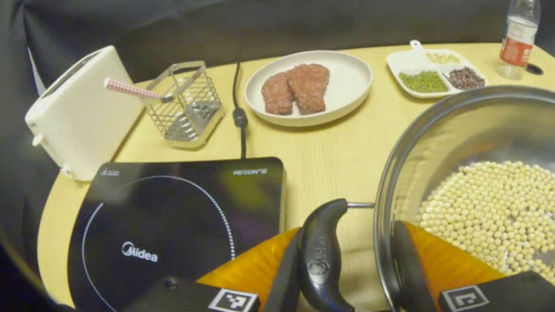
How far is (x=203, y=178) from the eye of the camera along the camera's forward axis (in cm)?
26.2

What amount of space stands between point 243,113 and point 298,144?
9.7 cm

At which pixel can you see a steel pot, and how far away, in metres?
(523, 136), 0.168 metres

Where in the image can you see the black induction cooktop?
[169,224]

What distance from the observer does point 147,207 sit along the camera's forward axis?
25.2 cm

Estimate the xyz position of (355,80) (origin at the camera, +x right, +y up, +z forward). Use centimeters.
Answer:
(13.2, 14.6, 40.5)

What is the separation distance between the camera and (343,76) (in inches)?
16.80

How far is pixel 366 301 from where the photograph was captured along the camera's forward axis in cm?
18.4

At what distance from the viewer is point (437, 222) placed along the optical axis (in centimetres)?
18.2

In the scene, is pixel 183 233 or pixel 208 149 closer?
pixel 183 233

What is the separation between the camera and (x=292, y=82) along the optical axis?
16.20 inches

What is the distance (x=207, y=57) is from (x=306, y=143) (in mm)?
395

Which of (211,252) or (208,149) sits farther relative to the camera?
(208,149)

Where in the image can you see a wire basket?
[184,102]

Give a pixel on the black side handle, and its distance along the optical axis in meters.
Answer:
(322, 260), 0.116 meters

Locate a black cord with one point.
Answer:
[238,112]

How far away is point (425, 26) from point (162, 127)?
0.572 m

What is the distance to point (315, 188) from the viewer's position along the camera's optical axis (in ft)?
0.955

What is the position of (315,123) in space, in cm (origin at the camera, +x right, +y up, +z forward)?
(5.2, 5.1, 34.9)

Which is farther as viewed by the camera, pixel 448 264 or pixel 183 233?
pixel 183 233

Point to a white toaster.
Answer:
(80, 112)

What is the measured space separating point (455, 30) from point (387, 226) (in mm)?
566

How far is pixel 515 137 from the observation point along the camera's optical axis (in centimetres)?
17.3
